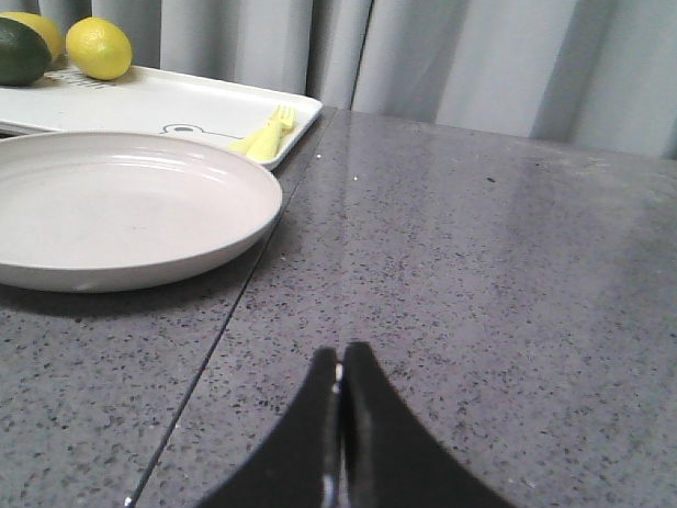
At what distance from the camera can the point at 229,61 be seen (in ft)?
2.208

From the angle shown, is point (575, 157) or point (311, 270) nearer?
point (311, 270)

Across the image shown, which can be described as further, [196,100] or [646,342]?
[196,100]

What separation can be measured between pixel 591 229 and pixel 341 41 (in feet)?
1.261

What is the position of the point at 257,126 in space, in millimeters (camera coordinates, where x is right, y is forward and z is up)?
(-84, 552, 131)

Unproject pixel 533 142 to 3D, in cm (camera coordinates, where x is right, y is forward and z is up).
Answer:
(23.7, 64.9, 13.6)

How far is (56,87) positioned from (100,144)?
0.257 m

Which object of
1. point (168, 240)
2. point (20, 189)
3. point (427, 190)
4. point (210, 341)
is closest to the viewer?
point (210, 341)

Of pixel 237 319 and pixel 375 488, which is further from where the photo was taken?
pixel 237 319

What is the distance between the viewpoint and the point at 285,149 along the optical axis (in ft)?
1.507

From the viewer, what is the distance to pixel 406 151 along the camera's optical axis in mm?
548

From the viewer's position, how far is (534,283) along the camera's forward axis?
32.4cm

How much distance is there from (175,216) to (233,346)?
13.5 cm

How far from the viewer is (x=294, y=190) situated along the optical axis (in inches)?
16.53

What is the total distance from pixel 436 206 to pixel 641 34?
362 millimetres

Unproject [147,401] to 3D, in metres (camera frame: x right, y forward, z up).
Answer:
(-0.072, 0.207, -0.055)

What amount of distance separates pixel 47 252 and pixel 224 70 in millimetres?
455

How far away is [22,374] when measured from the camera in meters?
0.212

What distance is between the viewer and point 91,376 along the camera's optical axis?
0.215m

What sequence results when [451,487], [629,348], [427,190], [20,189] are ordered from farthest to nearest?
[427,190] > [20,189] > [629,348] > [451,487]

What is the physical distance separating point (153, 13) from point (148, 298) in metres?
0.543

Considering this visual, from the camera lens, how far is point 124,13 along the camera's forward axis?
672 mm

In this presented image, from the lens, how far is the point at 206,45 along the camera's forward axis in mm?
669
